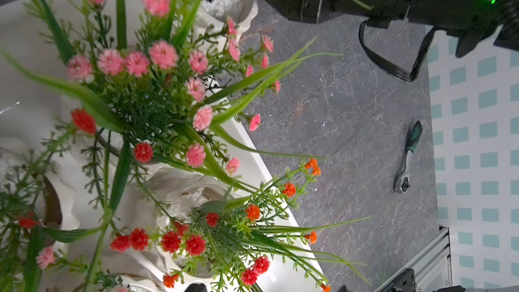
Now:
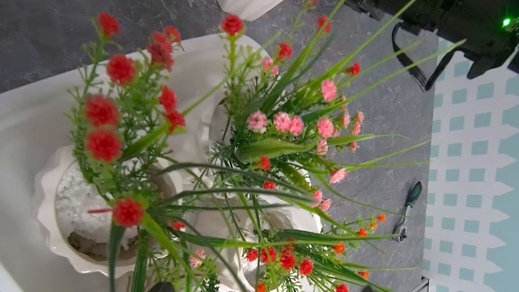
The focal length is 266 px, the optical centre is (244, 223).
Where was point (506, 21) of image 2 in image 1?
moved
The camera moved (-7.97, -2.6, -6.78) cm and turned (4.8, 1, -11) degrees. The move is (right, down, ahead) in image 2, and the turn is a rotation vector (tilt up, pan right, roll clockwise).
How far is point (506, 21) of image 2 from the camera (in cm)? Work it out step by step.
Same point in image 1: it moved, so can't triangulate
Depth ≈ 19.6 cm
